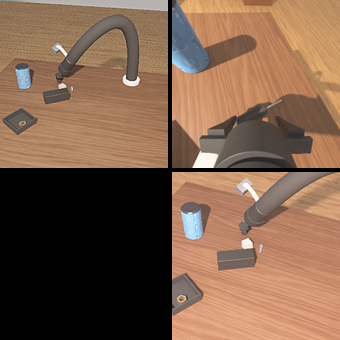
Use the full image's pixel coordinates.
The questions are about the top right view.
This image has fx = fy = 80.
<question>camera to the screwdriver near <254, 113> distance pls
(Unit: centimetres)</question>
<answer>15.7 centimetres.</answer>
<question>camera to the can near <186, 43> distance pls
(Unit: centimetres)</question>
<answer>13.0 centimetres.</answer>
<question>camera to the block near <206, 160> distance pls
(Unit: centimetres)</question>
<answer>11.7 centimetres.</answer>
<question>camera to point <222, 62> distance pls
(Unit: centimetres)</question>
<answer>21.3 centimetres.</answer>
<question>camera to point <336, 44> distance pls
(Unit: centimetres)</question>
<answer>157.4 centimetres.</answer>
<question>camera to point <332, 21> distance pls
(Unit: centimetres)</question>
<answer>189.4 centimetres.</answer>
